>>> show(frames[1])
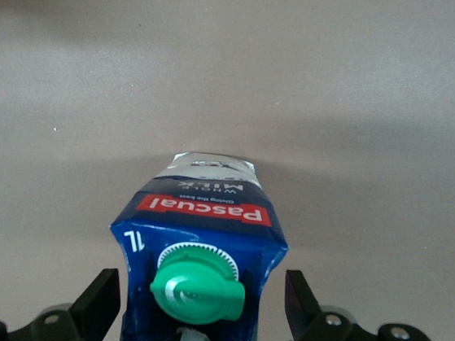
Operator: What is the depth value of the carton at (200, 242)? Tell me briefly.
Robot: Somewhere near 111 mm.
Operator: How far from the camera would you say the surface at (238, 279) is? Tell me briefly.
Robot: Depth: 114 mm.
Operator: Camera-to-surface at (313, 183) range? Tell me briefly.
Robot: I'd say 307 mm.
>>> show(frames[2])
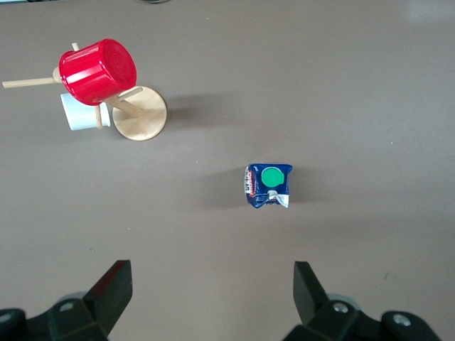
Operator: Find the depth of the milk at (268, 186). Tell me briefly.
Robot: It's 441 mm away.
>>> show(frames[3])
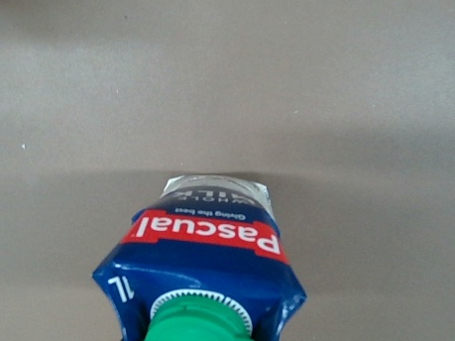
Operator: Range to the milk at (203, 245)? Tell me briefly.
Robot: Somewhere near 119 mm.
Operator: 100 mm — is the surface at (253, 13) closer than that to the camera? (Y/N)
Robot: N
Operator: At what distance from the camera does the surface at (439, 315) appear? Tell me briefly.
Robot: The camera is 317 mm from the surface at (439, 315).
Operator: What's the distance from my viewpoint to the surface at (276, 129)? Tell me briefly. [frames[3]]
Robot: Around 292 mm.
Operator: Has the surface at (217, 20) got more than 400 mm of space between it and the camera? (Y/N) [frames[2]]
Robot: Y
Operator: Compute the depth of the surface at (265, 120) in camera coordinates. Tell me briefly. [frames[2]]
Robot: The depth is 631 mm.
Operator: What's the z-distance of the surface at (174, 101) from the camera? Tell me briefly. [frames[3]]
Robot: It's about 288 mm away.
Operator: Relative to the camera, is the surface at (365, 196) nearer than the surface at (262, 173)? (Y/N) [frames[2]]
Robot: N
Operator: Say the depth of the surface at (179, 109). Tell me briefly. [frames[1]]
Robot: 289 mm or so.
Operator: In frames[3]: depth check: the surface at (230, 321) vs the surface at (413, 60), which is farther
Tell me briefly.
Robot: It would be the surface at (413, 60).
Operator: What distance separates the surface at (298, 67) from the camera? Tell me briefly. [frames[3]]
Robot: Around 286 mm.
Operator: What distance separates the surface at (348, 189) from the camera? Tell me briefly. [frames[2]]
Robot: It's 630 mm away.
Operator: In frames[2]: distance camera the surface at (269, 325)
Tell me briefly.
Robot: Its depth is about 646 mm.
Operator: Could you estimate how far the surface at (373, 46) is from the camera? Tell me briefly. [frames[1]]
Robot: It's roughly 282 mm from the lens.
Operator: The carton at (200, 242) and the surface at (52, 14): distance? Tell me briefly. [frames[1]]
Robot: They're about 266 mm apart.
